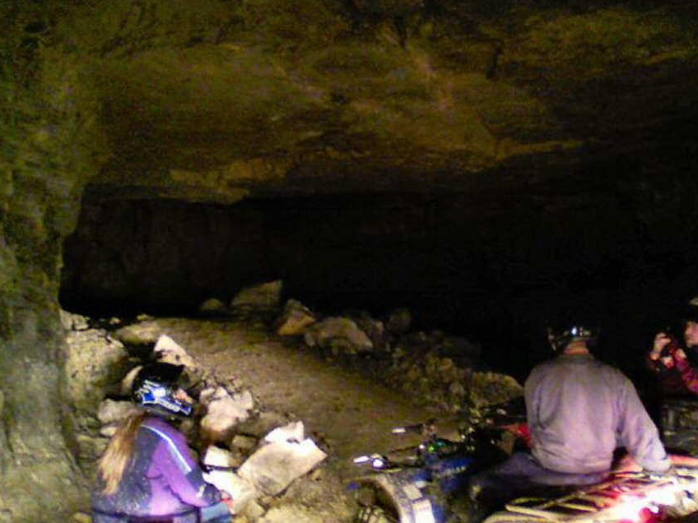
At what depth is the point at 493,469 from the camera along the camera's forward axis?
165 inches

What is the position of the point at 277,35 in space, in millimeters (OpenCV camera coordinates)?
(-613, -1952, 5390)

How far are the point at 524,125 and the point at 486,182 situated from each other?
246 centimetres

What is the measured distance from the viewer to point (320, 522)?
5068 millimetres

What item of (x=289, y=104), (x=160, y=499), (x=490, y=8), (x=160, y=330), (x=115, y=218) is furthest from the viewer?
(x=115, y=218)

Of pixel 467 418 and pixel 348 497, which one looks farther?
pixel 467 418

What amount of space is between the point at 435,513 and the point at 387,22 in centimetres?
387

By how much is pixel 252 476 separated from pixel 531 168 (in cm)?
602

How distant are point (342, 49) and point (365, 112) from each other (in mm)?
1385

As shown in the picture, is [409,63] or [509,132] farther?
[509,132]

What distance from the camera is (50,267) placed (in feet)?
17.7

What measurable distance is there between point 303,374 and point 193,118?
3.30 metres

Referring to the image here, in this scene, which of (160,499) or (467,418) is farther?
(467,418)

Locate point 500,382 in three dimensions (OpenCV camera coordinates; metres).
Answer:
(1.95, 1.56, 8.03)

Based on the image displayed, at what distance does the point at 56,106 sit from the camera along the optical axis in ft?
17.5

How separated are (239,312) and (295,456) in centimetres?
500

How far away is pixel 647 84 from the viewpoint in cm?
642

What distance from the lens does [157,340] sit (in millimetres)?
7780

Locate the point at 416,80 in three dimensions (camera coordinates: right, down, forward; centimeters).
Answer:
(67, -182, 622)

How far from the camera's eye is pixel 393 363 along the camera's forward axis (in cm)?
867

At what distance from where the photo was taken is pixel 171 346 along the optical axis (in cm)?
719

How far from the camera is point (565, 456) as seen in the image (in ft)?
13.1

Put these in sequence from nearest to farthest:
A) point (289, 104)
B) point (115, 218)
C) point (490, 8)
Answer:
point (490, 8), point (289, 104), point (115, 218)
